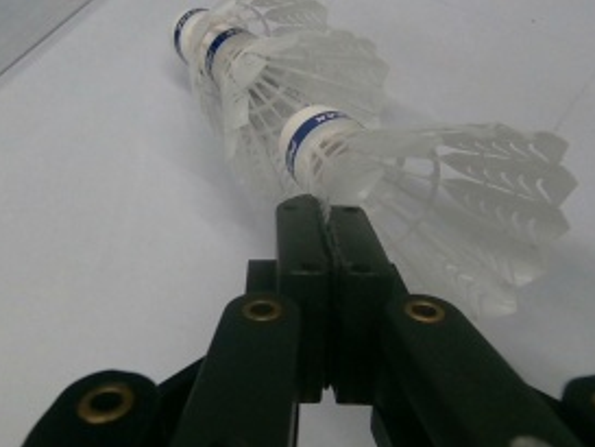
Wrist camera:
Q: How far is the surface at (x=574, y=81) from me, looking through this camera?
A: It's about 18.9 cm away.
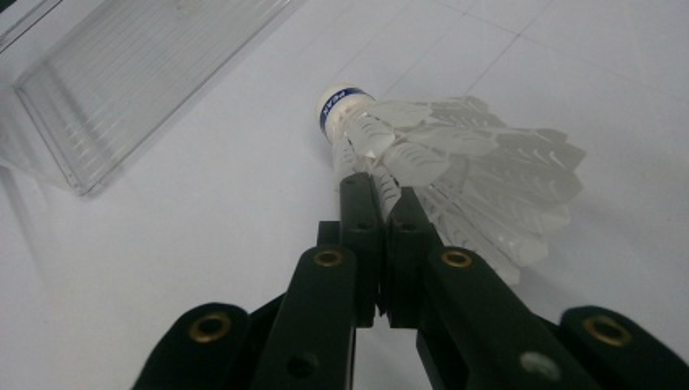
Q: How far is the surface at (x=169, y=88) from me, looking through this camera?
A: It's about 21.6 cm away.
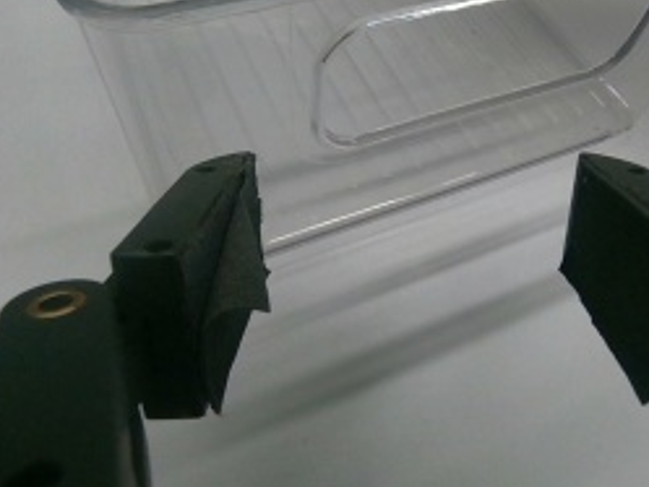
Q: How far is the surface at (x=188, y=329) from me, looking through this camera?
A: It's about 8.0 cm away.
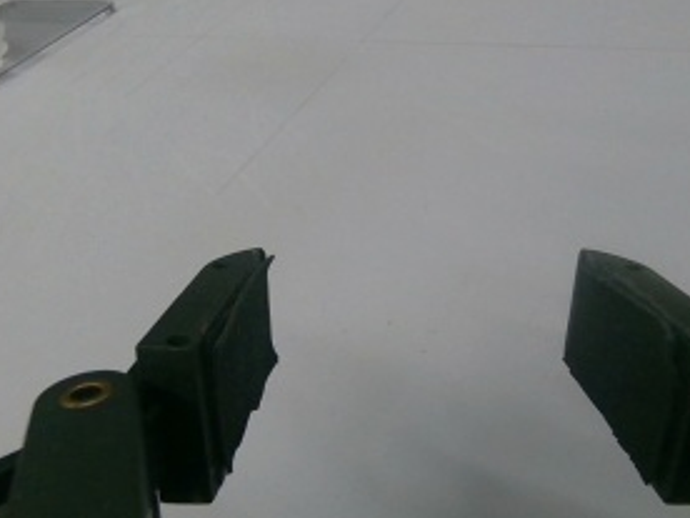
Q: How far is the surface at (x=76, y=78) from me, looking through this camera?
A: It's about 35.9 cm away.
